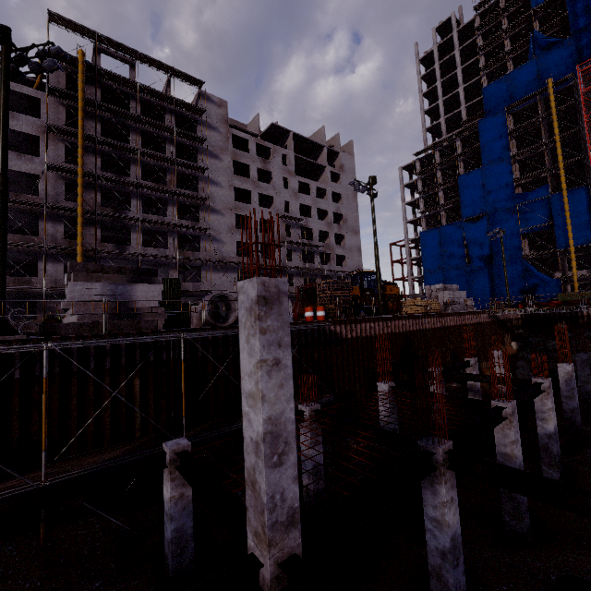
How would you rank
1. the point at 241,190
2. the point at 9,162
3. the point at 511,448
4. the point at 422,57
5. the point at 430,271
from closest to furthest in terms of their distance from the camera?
the point at 511,448 → the point at 9,162 → the point at 241,190 → the point at 430,271 → the point at 422,57

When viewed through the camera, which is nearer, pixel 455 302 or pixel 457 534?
pixel 457 534

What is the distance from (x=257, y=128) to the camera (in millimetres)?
51750

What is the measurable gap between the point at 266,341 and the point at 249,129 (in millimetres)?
58728

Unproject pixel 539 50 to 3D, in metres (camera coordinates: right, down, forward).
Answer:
(38.77, -38.92, 46.91)

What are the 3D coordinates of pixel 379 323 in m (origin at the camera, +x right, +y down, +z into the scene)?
(6.18, 2.06, 21.62)

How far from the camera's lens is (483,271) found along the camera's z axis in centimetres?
4931

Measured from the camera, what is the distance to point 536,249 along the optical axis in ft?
159

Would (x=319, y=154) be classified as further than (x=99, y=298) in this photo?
Yes

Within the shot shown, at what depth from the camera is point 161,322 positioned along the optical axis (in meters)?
15.7

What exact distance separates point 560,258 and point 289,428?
54.8 m

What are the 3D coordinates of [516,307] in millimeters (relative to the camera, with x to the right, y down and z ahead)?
(33329, 1740, 44531)

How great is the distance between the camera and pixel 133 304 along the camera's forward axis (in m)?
14.8

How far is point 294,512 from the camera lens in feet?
14.7

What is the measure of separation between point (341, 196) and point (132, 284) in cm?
4925

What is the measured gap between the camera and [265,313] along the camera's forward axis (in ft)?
14.8

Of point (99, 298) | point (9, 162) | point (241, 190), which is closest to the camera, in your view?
point (99, 298)

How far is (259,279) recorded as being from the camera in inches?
178

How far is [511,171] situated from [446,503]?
55207mm

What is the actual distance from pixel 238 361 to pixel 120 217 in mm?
27005

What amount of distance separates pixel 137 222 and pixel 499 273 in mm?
52919

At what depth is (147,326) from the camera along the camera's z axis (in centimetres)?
1333

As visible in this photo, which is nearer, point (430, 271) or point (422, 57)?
point (430, 271)
